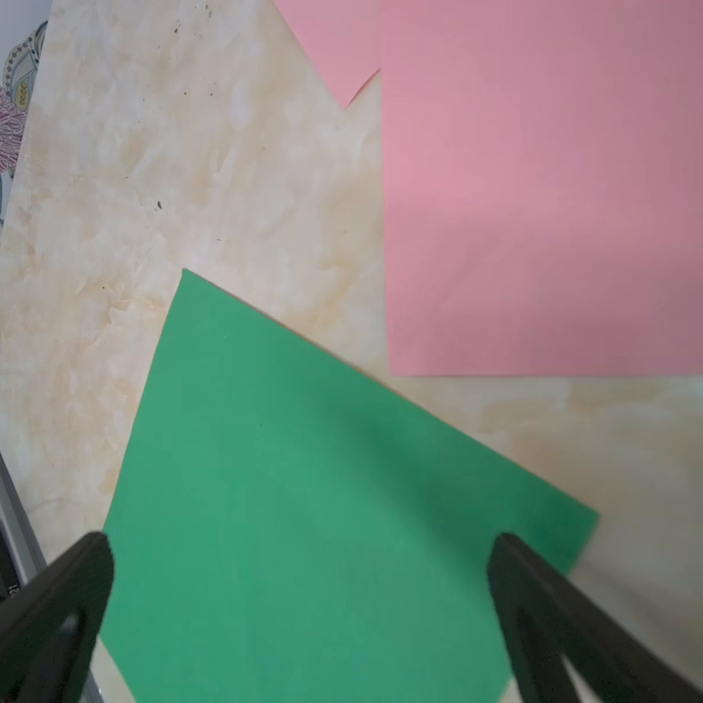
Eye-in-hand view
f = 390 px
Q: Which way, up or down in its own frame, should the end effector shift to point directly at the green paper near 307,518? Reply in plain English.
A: Go down.
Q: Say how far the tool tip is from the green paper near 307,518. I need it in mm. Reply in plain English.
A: I'd put it at 46 millimetres.
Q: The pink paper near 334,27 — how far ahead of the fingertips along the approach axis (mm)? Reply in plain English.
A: Approximately 126 millimetres.
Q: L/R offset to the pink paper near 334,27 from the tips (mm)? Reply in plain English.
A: Something like 12 millimetres right.
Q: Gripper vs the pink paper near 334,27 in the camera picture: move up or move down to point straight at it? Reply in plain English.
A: In the picture, up.
